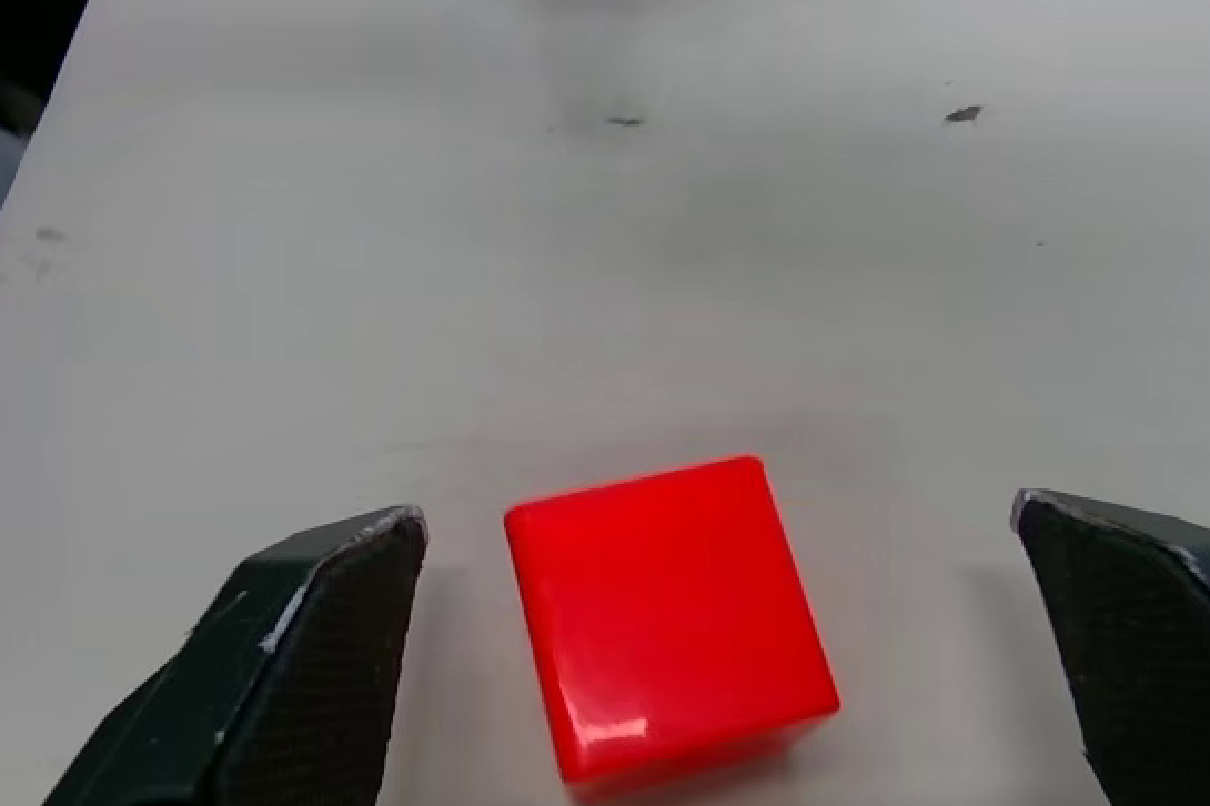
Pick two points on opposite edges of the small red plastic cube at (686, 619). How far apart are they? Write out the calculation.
Actual size ≈ 2.9 cm
Edges: (535, 655), (803, 592)
Size in pixels = sqrt((803 - 535)^2 + (655 - 592)^2) = 275 px
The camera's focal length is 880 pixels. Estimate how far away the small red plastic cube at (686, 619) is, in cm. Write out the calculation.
Distance = focal length * actual size / size in pixels = 880 * 2.9 / 275 = 9.3 cm
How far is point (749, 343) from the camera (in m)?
0.133
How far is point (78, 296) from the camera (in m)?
0.137
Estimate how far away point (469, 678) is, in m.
0.107
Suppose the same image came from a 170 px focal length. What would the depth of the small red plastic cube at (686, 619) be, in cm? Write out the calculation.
Distance = focal length * actual size / size in pixels = 170 * 2.9 / 275 = 1.8 cm
